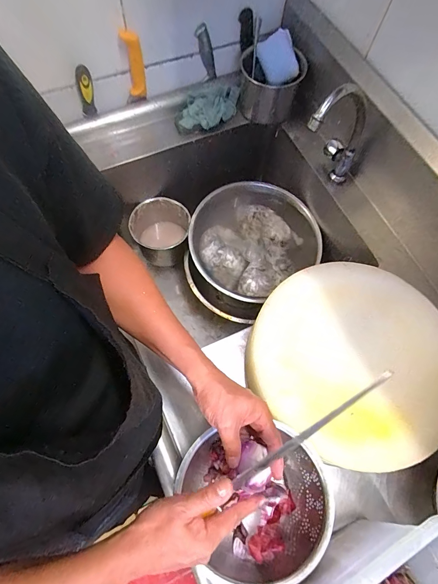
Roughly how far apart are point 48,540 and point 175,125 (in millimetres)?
850

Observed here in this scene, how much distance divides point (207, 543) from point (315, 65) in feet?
2.980

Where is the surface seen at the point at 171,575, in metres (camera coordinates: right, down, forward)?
(-0.106, 0.638, 0.634)

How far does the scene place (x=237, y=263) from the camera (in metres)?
0.818

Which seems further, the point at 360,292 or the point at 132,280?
the point at 360,292

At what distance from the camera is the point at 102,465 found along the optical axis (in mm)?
294

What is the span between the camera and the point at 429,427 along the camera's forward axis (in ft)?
1.622

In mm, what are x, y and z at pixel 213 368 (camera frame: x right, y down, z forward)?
(-8, 100, 391)

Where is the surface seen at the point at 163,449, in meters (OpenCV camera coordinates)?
(-0.095, 0.270, 0.503)

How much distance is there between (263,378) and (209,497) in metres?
0.219

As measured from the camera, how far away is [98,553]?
10.96 inches

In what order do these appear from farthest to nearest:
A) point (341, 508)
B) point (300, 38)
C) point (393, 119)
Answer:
point (300, 38) > point (393, 119) > point (341, 508)

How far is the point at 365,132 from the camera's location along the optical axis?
728 millimetres

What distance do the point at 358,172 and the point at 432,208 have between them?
207 millimetres

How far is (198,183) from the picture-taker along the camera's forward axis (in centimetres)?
89.3

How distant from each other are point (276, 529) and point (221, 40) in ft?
3.233

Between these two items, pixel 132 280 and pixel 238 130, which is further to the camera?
pixel 238 130

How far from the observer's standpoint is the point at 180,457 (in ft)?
1.688

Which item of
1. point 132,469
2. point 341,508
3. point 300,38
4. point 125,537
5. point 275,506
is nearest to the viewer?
point 125,537

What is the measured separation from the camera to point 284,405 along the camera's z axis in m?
0.487

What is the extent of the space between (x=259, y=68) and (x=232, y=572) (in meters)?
1.021

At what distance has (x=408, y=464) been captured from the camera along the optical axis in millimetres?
464

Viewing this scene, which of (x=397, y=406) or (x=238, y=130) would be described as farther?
(x=238, y=130)
